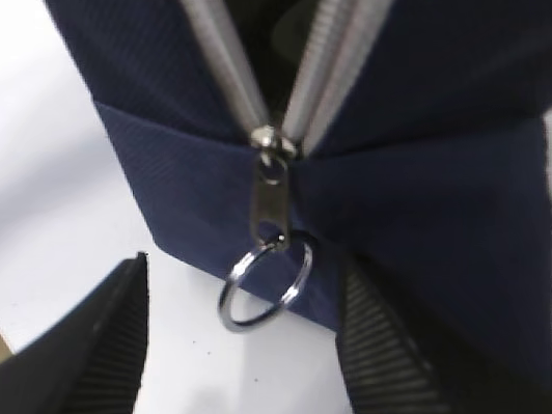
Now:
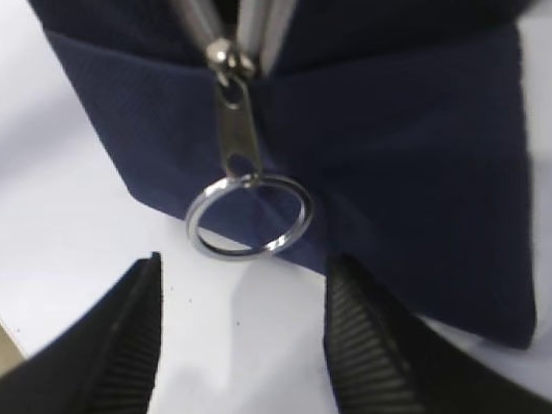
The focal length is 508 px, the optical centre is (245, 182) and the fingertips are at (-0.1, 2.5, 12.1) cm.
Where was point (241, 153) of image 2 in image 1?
[272, 221]
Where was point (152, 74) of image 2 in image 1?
[195, 148]
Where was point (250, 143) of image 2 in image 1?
[283, 213]
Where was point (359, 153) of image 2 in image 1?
[385, 224]
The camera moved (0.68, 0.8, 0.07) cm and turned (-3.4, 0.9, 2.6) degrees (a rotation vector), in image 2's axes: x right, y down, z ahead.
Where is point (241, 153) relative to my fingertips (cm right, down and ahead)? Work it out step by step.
In image 1: (272, 221)
Lens distortion: small
Corrected for the turn = (272, 221) rotated by (3.4, -0.9, -2.6) degrees = (265, 190)
Shift in y = 190 − 153 = 37 px
Pixels from centre = 190 − 182 = 8 px
Depth = (focal length × move down − pixels from centre × move ahead) / shift = (508 × 0.8 − 8 × 0.07) / 37 = (406.4 − 0.56) / 37 = 405.84 / 37 = 11.0 cm
Right of the camera = (x − centre x) × depth / focal length = (241 − 245) × 11.0 / 508 = -0.1 cm
Down from the camera = (y − centre y) × depth / focal length = (153 − 182) × 11.0 / 508 = -0.6 cm
From the fingertips = (right, down, depth) − fingertips = (-0.1, -0.6, 11.0) − (-0.1, 2.5, 12.1) = (0.0, -3.1, -1.1) cm
Is that point where the fingertips would close? no
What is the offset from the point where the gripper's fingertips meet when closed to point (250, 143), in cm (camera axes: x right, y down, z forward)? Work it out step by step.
In image 1: (283, 213)
Lens distortion: small
Corrected for the turn = (283, 213) rotated by (3.4, -0.9, -2.6) degrees = (276, 181)
Shift in y = 181 − 143 = 38 px
Pixels from centre = 181 − 182 = -1 px
Depth = (focal length × move down − pixels from centre × move ahead) / shift = (508 × 0.8 − (-1) × 0.07) / 38 = (406.4 − (-0.07)) / 38 = 406.47 / 38 = 10.7 cm
Right of the camera = (x − centre x) × depth / focal length = (250 − 245) × 10.7 / 508 = 0.1 cm
Down from the camera = (y − centre y) × depth / focal length = (143 − 182) × 10.7 / 508 = -0.8 cm
From the fingertips = (right, down, depth) − fingertips = (0.1, -0.8, 10.7) − (-0.1, 2.5, 12.1) = (0.2, -3.3, -1.4) cm
Is that point where the fingertips would close? no
